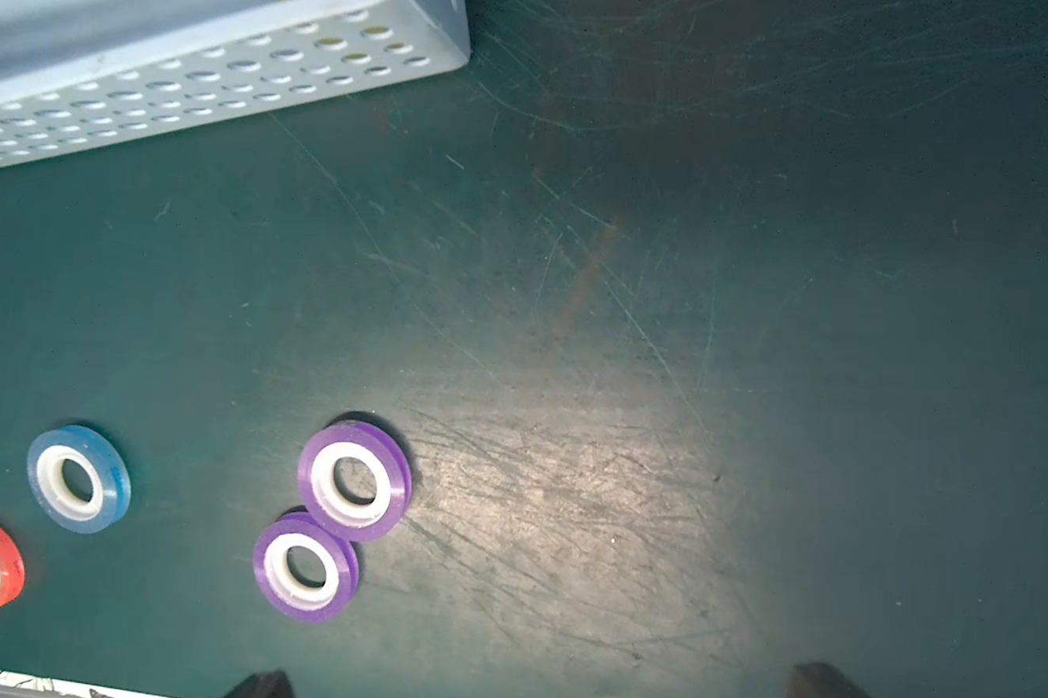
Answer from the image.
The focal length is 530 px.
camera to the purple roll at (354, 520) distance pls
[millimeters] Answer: Approx. 253mm.
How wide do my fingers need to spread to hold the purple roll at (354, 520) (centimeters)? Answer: Approx. 5.4cm.
